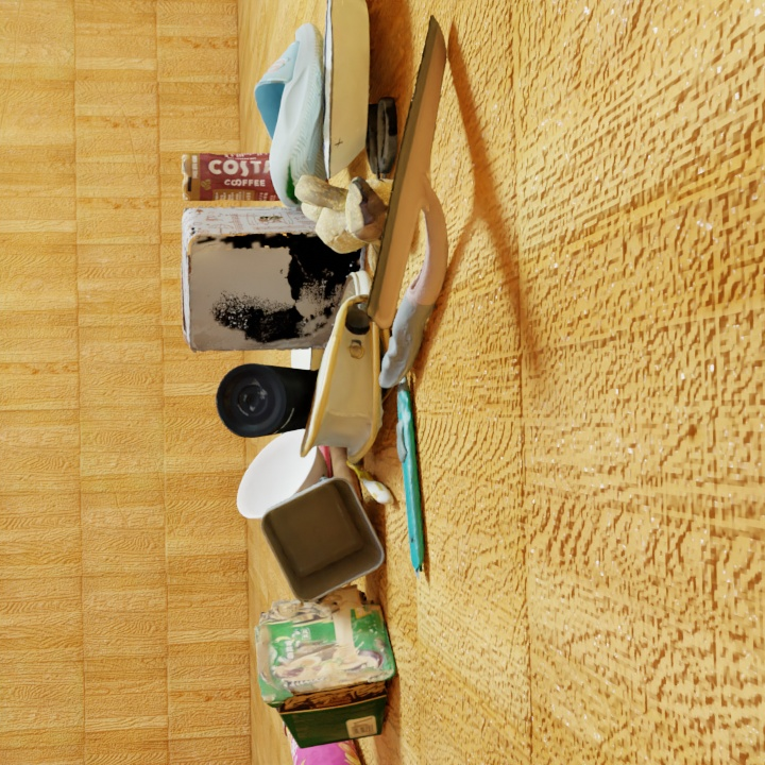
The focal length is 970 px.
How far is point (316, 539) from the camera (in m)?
0.871
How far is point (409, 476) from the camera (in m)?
0.731
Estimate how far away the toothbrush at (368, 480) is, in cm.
90.1
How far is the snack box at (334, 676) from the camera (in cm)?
88.9
